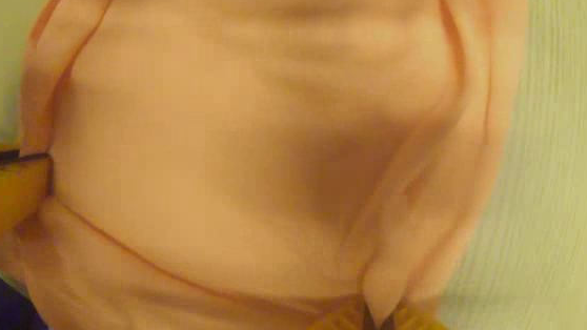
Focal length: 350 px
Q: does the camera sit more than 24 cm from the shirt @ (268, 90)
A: No
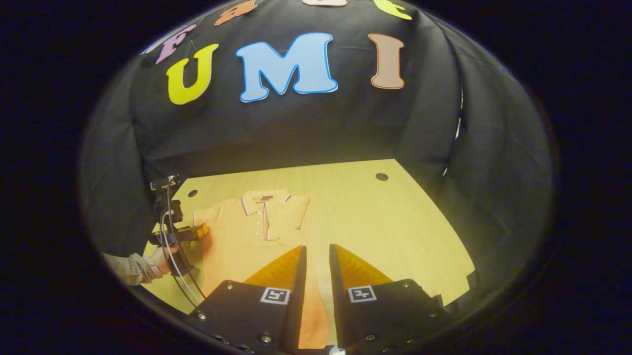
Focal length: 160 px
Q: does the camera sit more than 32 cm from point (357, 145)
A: Yes
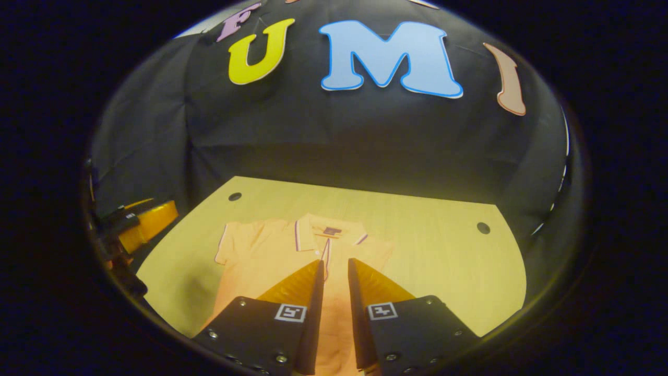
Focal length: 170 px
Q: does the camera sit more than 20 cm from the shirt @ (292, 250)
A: Yes
